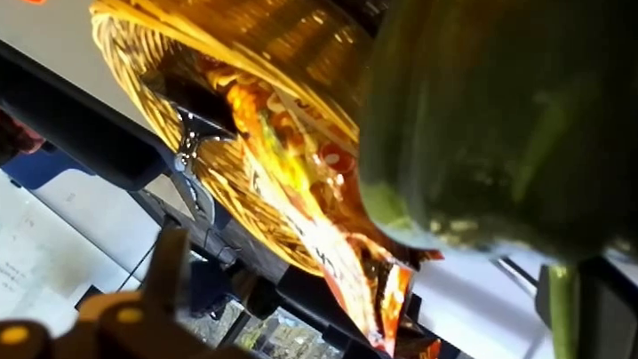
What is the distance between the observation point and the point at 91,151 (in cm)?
214.3

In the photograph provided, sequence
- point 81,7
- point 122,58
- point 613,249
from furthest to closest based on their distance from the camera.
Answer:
1. point 81,7
2. point 122,58
3. point 613,249

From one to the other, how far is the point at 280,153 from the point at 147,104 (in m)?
0.119

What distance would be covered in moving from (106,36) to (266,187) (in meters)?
0.106

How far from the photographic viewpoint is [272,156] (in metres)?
0.280

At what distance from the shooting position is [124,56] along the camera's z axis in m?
0.316

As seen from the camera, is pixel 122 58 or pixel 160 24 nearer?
pixel 160 24

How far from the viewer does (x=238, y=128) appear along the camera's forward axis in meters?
0.324

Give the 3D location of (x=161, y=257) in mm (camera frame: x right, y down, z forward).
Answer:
(-33, 16, 132)

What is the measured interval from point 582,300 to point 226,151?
0.877ft

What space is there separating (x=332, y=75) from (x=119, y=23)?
0.112m

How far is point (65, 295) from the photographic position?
554.5 centimetres

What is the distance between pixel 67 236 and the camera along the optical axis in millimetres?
5431

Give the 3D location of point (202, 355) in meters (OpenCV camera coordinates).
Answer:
(-0.018, 0.026, 0.096)

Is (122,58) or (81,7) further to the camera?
(81,7)

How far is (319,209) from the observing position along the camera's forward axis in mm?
245

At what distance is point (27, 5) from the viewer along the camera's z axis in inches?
21.91

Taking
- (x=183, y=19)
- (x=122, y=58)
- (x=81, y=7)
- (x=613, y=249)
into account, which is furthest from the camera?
(x=81, y=7)

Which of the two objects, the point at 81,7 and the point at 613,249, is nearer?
the point at 613,249

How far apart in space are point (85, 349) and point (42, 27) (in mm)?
556

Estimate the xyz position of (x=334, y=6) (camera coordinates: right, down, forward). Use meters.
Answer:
(0.006, -0.072, 0.276)

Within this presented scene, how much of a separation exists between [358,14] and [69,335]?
0.673ft

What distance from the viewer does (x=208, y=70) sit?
1.011 ft
